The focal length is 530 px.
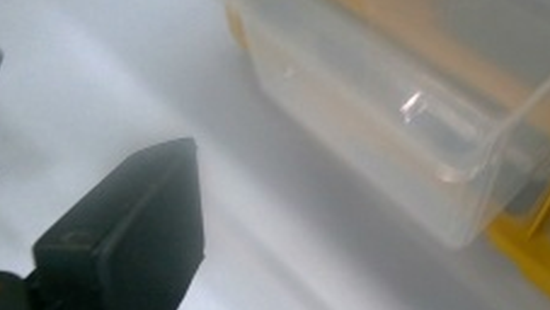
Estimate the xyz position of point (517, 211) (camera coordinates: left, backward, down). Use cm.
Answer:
(-13.3, -27.4, 3.1)

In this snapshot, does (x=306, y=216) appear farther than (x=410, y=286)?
Yes

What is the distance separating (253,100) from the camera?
389mm

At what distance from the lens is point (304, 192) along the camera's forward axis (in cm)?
34.1

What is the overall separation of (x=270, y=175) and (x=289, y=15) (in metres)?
0.206

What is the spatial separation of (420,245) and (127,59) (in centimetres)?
26.8

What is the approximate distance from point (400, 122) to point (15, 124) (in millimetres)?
349

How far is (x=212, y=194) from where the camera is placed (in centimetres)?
35.1

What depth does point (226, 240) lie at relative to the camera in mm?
331

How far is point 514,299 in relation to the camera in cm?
28.2

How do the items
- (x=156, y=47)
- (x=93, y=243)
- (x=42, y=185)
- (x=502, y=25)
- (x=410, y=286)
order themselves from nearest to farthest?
(x=93, y=243) < (x=502, y=25) < (x=410, y=286) < (x=42, y=185) < (x=156, y=47)

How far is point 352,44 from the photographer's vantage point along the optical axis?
5.42 inches

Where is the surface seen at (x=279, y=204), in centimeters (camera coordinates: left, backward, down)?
(-0.5, -33.9, 3.1)

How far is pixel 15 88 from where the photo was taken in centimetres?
42.6

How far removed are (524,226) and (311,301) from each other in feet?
0.415

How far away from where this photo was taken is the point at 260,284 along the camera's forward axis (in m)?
0.312

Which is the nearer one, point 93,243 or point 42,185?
point 93,243

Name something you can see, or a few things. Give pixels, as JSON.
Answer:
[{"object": "clear drawer", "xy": [444, 61]}]
